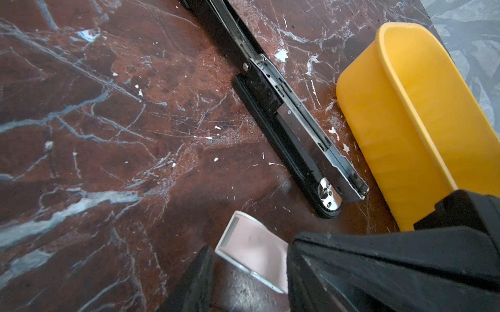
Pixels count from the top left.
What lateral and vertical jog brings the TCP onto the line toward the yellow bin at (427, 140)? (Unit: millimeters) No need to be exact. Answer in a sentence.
To aim the arm at the yellow bin, jog it 146 mm to the right and 34 mm up.
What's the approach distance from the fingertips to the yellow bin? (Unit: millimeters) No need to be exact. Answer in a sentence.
Measured along the approach axis, the fingertips are short of the yellow bin by 68 mm.
